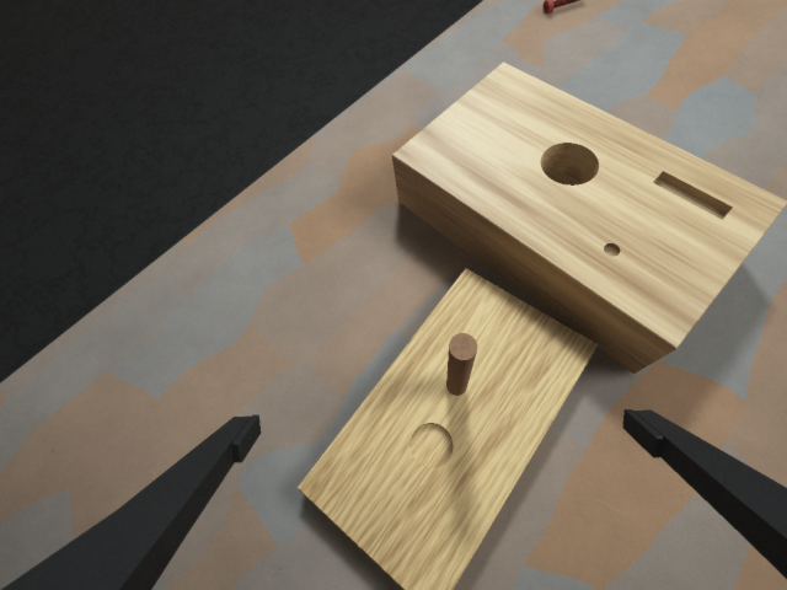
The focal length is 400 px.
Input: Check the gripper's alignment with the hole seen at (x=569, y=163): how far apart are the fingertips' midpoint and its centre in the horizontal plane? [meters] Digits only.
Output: 0.182
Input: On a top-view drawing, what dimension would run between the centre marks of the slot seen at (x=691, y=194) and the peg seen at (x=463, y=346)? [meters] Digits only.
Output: 0.167
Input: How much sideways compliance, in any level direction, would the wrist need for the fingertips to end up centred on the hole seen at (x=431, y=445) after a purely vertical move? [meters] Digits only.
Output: 0.005
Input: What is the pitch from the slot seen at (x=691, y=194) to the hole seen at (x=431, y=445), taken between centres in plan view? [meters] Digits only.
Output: 0.199
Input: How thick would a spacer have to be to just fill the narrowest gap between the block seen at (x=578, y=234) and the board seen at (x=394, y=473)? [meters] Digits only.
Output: 0.006
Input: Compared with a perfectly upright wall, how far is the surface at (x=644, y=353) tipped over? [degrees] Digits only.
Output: 0
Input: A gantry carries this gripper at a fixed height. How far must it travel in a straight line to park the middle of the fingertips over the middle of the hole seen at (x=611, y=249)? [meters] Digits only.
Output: 0.138
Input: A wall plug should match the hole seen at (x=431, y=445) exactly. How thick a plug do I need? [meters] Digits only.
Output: 0.023
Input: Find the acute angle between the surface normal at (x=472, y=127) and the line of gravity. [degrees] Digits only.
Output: 0
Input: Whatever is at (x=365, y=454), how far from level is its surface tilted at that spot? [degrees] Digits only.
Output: 0
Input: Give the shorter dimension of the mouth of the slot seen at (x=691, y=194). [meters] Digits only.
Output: 0.011
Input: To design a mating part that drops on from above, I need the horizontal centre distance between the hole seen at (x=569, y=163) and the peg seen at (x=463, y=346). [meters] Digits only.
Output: 0.147
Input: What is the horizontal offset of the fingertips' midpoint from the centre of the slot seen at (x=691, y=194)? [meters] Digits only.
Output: 0.197
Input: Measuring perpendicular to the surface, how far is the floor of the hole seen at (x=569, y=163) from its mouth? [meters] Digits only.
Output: 0.026
